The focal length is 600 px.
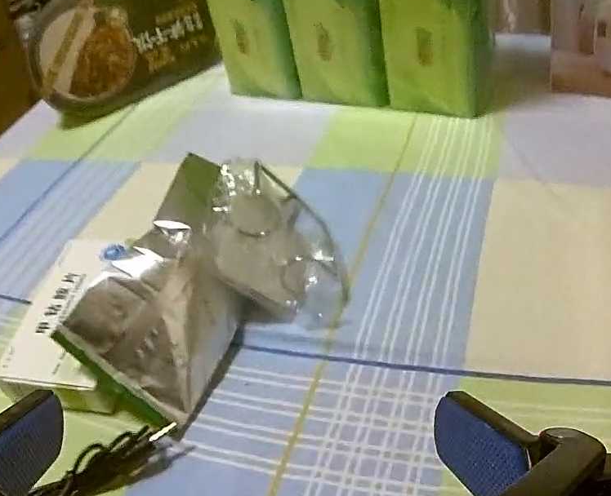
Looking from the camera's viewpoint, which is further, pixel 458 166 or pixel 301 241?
pixel 458 166

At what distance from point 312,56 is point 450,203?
0.197 metres

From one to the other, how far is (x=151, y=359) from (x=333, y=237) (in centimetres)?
14.5

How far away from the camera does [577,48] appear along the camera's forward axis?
0.477 meters

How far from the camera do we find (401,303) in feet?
1.143

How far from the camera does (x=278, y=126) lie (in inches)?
20.66

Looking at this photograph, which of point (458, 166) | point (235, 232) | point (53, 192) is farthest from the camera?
point (53, 192)

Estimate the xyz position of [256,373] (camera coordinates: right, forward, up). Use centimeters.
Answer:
(-2.6, 32.5, -6.8)

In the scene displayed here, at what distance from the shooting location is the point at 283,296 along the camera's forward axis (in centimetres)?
34.6

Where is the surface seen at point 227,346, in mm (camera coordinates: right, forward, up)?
(-43, 337, -55)

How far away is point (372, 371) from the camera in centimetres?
31.5

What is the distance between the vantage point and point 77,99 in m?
0.567

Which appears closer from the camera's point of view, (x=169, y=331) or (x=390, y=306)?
(x=169, y=331)

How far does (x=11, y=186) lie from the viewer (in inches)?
20.28

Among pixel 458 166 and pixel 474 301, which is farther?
pixel 458 166

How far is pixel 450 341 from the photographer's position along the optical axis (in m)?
0.322

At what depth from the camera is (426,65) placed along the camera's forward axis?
1.572ft

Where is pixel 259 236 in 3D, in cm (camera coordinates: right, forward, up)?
(-2.6, 34.3, 0.6)

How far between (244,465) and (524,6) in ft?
4.395

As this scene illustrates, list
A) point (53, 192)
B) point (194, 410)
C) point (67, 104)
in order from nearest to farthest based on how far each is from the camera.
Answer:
point (194, 410) < point (53, 192) < point (67, 104)

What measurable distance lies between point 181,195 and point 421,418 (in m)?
0.183

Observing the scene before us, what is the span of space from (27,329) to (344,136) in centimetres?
29.0

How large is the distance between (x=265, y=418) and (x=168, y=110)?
1.232 feet
